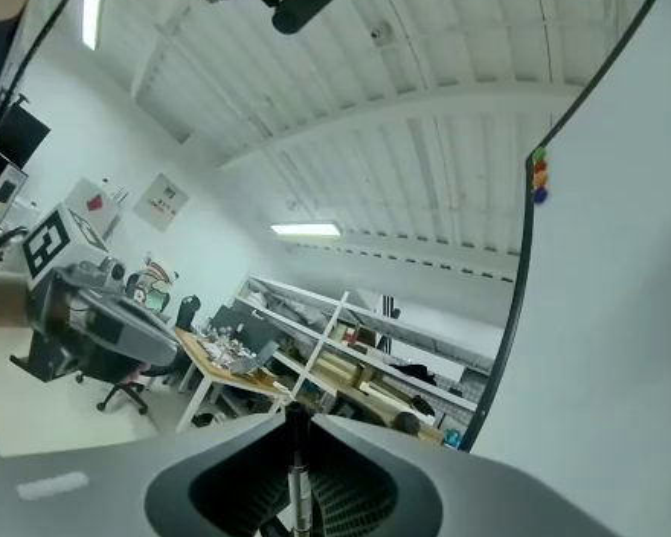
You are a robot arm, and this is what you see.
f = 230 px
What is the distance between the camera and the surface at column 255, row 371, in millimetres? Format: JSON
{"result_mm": 1887}
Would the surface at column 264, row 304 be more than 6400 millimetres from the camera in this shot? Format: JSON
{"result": false}
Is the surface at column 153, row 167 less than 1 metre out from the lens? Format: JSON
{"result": false}
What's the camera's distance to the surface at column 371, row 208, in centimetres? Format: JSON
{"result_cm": 252.3}
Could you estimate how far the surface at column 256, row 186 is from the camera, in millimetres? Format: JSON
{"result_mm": 3061}
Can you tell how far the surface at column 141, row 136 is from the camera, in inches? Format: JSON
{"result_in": 79.9}
